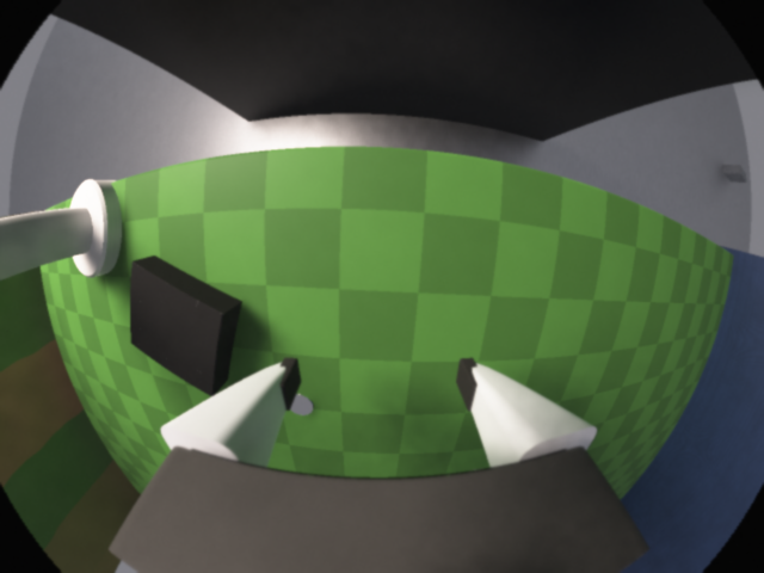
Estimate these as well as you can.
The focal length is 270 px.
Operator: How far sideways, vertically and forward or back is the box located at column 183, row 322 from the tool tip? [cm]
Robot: left 12.7 centimeters, up 1.2 centimeters, forward 2.2 centimeters
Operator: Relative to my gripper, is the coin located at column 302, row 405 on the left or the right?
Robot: left
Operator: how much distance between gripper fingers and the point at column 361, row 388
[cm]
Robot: 6.7 centimeters
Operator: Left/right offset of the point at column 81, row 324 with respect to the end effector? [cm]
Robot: left 36.1 centimeters
